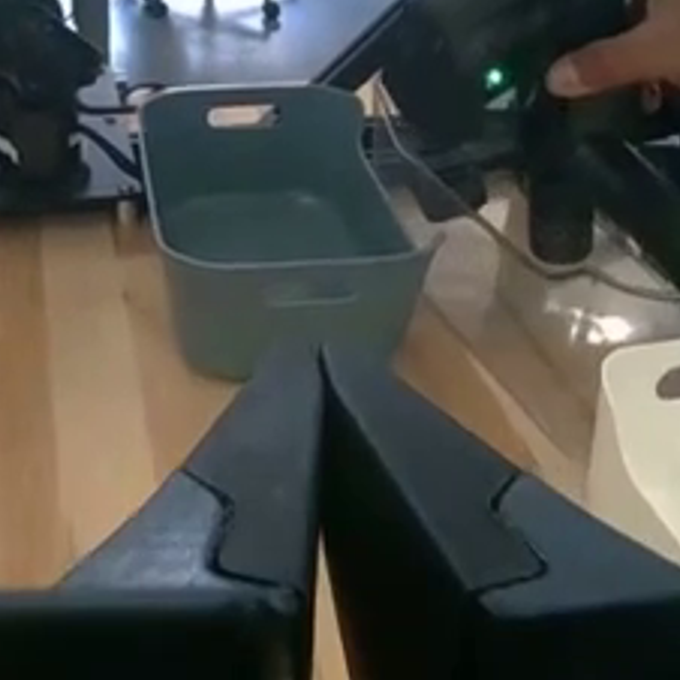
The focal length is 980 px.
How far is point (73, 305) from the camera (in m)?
0.56
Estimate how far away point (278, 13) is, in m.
3.28
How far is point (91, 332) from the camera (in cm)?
53.4
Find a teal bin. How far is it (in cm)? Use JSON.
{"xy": [305, 209], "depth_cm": 63.7}
